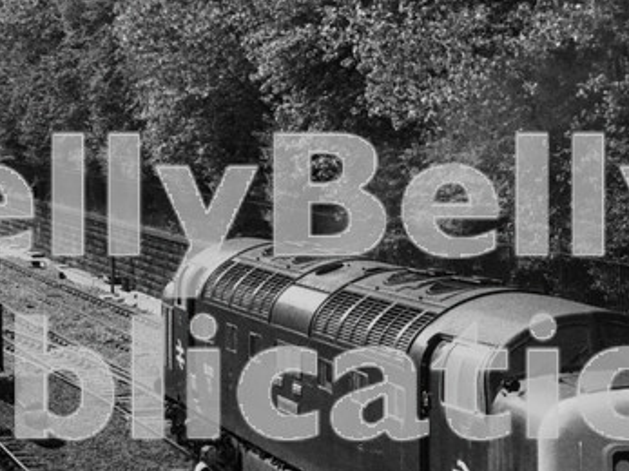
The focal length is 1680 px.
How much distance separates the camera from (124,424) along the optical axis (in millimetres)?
28864

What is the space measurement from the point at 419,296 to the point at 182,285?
8.17 metres

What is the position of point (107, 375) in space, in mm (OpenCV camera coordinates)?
(-4167, 2833, 33787)

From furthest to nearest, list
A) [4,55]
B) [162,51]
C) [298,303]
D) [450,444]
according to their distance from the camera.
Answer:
1. [4,55]
2. [162,51]
3. [298,303]
4. [450,444]

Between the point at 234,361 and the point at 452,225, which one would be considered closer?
the point at 234,361

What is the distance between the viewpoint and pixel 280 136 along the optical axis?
1404 inches

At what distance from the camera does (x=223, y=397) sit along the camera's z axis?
23.4 meters

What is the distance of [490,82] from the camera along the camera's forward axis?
25688 millimetres

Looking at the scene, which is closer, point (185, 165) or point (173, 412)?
point (173, 412)

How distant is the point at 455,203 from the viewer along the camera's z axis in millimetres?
29227

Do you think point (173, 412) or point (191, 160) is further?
point (191, 160)

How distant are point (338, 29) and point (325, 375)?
13597 mm

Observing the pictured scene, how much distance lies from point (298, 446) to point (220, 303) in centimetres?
361

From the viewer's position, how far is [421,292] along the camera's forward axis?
17876 millimetres

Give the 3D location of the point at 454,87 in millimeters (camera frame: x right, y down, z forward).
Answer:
(2164, -2291, 26075)

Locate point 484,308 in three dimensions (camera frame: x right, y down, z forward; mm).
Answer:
(1638, 706, 16143)

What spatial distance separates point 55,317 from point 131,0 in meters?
9.70

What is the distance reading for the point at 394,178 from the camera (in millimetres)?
32995

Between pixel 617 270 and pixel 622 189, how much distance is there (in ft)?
4.34

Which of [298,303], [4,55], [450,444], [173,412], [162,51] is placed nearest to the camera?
[450,444]

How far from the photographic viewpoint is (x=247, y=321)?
21998 mm

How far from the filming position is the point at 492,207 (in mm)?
27917

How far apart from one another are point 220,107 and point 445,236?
43.0 ft
